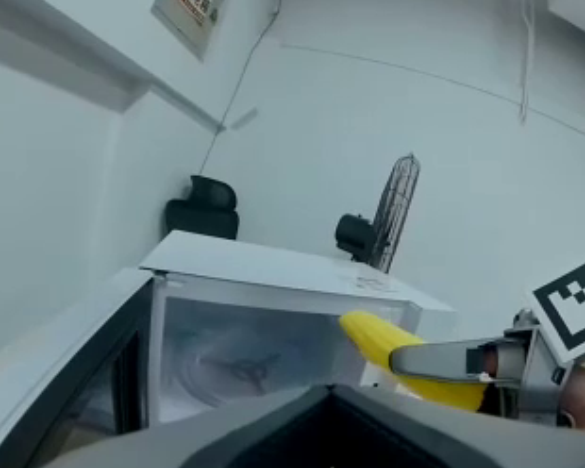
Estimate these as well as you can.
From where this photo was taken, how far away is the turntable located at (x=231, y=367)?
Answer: It's roughly 47.7 centimeters from the lens.
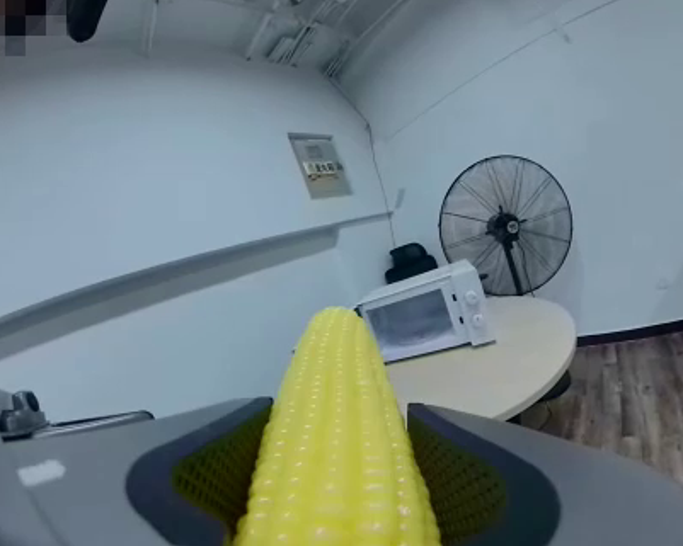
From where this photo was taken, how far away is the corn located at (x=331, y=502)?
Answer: It's roughly 6.2 centimeters from the lens.
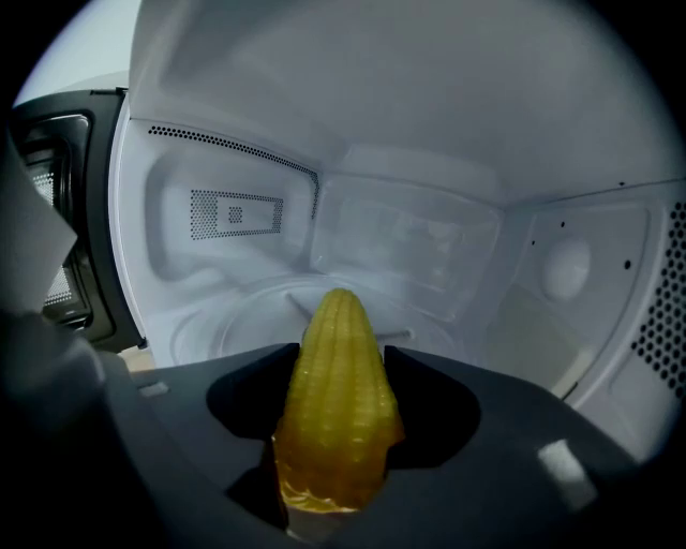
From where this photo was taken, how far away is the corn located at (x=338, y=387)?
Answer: It's roughly 6.6 centimeters from the lens.
